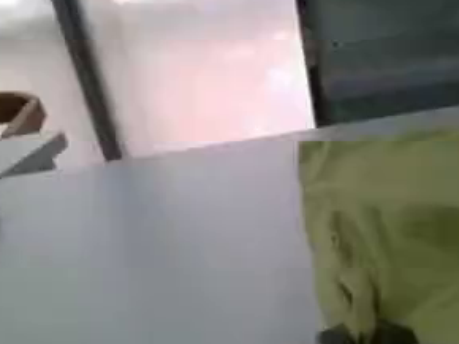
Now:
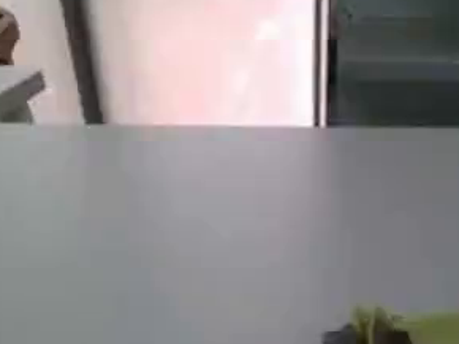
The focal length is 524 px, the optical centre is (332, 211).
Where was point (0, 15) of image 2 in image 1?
[27, 100]
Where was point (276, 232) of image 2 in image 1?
[249, 208]
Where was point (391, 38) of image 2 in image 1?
[374, 56]
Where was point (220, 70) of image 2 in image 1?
[228, 115]
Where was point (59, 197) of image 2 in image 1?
[80, 213]
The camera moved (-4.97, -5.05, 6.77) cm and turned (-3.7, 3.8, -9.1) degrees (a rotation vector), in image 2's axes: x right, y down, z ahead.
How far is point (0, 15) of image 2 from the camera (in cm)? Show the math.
Same point in image 1: (27, 100)
Lens distortion: small
Corrected for the turn = (27, 100) rotated by (3.7, -3.8, 9.1) degrees = (-2, 6)
Shift in y = 6 − 15 = -9 px, too small to triangulate
Depth ≈ 128.0 cm
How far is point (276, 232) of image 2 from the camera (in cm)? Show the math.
Same point in image 1: (249, 208)
Lens distortion: small
Corrected for the turn = (249, 208) rotated by (3.7, -3.8, 9.1) degrees = (217, 158)
Shift in y = 158 − 232 = -74 px
Pixels from centre = 158 − 211 = -53 px
Depth = (focal length × move down − pixels from centre × move ahead) ÷ shift = (524 × (-5.05) − (-53) × 6.77) ÷ (-74) = (-2646.2 − (-358.81)) ÷ (-74) = -2287.39 ÷ (-74) = 30.9 cm
